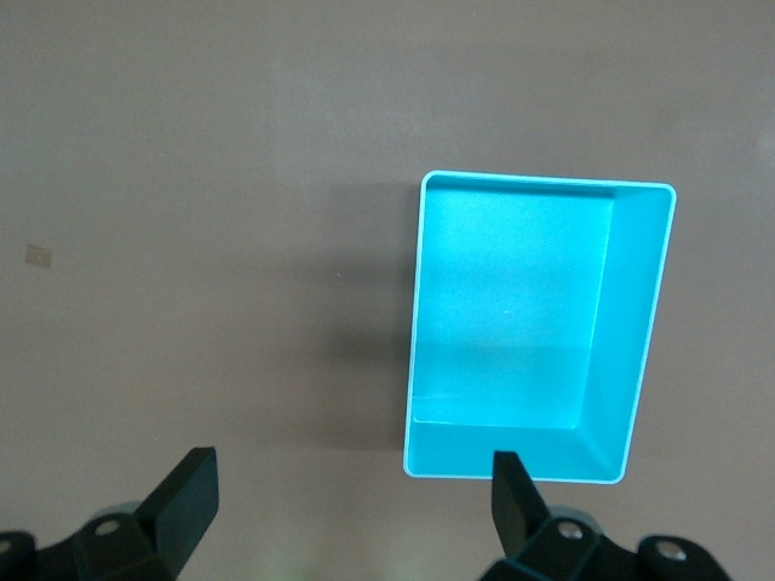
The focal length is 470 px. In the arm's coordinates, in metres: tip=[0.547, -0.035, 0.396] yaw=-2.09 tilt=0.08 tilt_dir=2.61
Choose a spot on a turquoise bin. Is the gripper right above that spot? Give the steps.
Turquoise bin: pixel (539, 277)
Where the gripper would land: (377, 277)
Error right in the image ≈ 0.191 m
Error up in the image ≈ -0.004 m
Image right, in the arm's axes = (cos(yaw), sin(yaw)) = (cos(-2.09), sin(-2.09)) = (-0.496, -0.868)
Image up, in the arm's axes = (-sin(yaw), cos(yaw)) = (0.868, -0.496)
Move = error right × image right + error up × image up = 0.191 × (-0.496, -0.868) + (-0.004) × (0.868, -0.496) = (-0.098, -0.164) m
Goal = tip + move = (0.547, -0.035) + (-0.098, -0.164) = (0.449, -0.199) m
Length of the move = √((-0.098)² + (-0.164)²) = 0.191 m
Lined up (within 0.02 m)? 0.191 ≥ 0.02, so no
